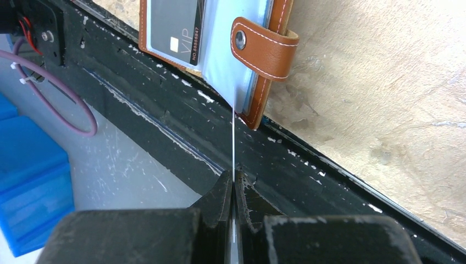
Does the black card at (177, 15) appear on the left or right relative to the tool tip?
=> left
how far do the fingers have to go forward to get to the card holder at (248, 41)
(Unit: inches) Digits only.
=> 1.3
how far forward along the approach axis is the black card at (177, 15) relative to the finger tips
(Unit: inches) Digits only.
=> 4.3
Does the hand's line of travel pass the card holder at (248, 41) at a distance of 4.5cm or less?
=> no
